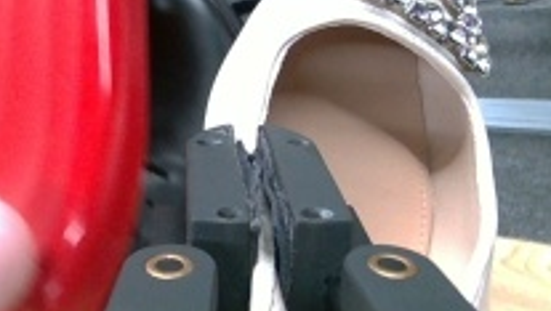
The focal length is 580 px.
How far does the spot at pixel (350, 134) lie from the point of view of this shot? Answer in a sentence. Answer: From the look of it, the spot at pixel (350, 134) is 7.1 in from the camera.
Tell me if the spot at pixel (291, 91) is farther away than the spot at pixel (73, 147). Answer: yep
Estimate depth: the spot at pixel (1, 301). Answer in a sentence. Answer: In camera coordinates, the spot at pixel (1, 301) has a depth of 5.3 in.
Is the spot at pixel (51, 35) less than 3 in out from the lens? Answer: nope
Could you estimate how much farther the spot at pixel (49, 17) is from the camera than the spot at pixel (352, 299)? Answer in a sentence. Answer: Compared with the spot at pixel (352, 299), the spot at pixel (49, 17) is farther from the lens by 3.8 in.
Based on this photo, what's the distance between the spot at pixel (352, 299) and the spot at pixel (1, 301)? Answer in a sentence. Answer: A straight line from the spot at pixel (352, 299) to the spot at pixel (1, 301) would be 3.9 in long.
